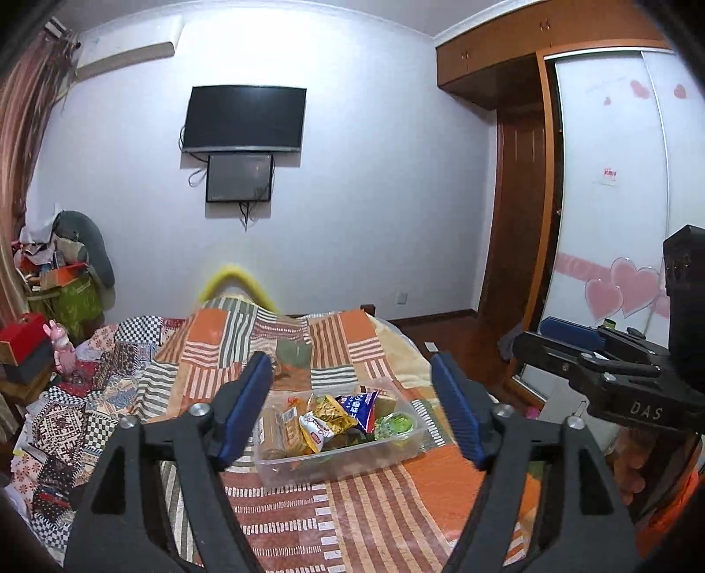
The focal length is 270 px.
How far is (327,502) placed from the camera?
28.2 cm

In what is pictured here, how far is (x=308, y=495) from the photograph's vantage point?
29.5cm

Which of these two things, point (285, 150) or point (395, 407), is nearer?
point (395, 407)

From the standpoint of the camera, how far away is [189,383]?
583mm

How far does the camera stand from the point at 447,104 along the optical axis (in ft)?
5.80

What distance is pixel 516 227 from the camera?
1.92m

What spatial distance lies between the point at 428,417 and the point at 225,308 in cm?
75.8

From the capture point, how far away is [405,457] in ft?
1.20

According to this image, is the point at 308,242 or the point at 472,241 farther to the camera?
the point at 472,241

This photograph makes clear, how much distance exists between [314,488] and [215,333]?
0.62 m

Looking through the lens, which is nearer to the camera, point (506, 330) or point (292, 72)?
point (292, 72)

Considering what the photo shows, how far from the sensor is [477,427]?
0.07 m

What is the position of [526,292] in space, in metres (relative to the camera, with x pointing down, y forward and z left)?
(0.054, 1.844, -1.383)

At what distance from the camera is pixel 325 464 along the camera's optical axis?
31.4cm

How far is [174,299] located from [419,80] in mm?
2382

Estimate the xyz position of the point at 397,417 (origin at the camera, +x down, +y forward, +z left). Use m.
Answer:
(0.211, 0.393, -0.071)

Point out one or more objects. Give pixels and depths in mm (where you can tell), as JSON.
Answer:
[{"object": "blue packet", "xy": [358, 402], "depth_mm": 386}, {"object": "clear plastic bin", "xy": [326, 472]}, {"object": "green cup", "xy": [398, 426], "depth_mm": 376}, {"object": "wardrobe", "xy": [616, 199]}, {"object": "yellow packet", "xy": [333, 412], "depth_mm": 356}, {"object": "television", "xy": [245, 118], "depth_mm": 1269}]

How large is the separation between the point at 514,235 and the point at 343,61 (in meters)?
1.89
